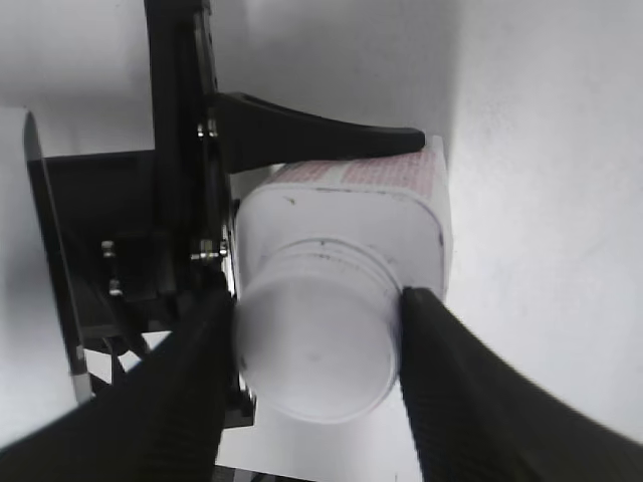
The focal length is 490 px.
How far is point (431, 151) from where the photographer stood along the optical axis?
18.4 cm

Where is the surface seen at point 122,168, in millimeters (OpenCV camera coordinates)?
(-61, -17, 151)

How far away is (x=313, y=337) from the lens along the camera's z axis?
4.23 inches

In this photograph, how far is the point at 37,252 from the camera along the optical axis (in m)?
0.09

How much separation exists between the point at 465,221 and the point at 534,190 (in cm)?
3.0

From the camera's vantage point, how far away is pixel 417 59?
0.615ft

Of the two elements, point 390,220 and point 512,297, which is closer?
point 390,220

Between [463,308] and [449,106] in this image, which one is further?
[463,308]

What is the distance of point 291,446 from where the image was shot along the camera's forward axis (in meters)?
0.30

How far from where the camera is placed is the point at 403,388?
115 millimetres

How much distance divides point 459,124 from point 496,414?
14.4 cm

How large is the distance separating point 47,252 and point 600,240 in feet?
0.65

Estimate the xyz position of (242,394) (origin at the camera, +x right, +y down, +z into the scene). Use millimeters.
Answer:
(-33, 70, 202)

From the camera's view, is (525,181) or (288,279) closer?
(288,279)

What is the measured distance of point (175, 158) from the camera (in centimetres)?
15.3

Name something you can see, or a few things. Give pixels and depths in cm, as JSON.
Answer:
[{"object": "cap", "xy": [316, 346], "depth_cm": 10.8}]

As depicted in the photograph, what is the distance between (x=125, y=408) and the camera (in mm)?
72

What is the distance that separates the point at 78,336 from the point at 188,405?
0.124 ft
